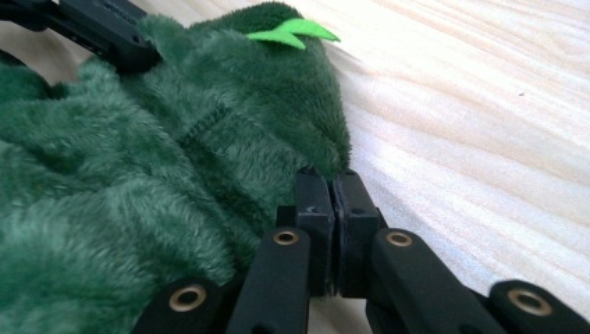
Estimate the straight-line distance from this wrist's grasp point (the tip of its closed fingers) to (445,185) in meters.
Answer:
0.048

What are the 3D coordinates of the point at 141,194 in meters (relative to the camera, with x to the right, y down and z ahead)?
(-0.039, 0.007, 0.076)

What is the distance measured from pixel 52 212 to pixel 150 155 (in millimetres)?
26

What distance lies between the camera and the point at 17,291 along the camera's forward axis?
0.062 m

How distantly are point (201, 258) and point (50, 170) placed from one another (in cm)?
4.3

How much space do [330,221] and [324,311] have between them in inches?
1.68

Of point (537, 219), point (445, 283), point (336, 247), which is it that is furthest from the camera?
point (537, 219)

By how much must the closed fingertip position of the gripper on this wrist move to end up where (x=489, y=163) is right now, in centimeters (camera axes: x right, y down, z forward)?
(6.5, -0.8, 0.2)

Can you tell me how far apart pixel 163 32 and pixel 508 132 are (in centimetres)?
13.2

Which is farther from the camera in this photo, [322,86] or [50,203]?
[322,86]

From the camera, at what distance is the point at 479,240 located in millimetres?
104

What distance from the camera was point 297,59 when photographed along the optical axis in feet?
0.313

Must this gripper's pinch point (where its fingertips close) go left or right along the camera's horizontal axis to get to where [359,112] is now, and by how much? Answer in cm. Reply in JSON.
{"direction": "right", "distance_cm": 1.9}

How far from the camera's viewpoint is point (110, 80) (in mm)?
98

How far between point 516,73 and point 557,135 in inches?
1.25

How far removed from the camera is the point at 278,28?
0.321ft

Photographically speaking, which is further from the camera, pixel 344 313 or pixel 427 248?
pixel 344 313

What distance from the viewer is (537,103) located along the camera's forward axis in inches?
4.76

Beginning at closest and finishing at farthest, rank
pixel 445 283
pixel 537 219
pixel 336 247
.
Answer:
pixel 445 283 < pixel 336 247 < pixel 537 219

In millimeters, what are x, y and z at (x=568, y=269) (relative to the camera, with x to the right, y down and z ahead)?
(88, 33, 96)

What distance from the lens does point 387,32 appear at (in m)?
0.147

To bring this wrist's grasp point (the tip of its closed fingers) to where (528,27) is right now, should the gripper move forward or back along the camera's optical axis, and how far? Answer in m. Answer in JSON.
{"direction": "forward", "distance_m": 0.025}

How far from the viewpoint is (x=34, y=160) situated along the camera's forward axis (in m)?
0.073

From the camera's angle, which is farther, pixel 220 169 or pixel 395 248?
pixel 220 169

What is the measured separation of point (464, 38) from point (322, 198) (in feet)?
0.376

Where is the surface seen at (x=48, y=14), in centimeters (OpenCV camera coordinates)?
(-10.0, -6.1, 12.1)

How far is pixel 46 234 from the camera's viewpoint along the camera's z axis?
0.063 metres
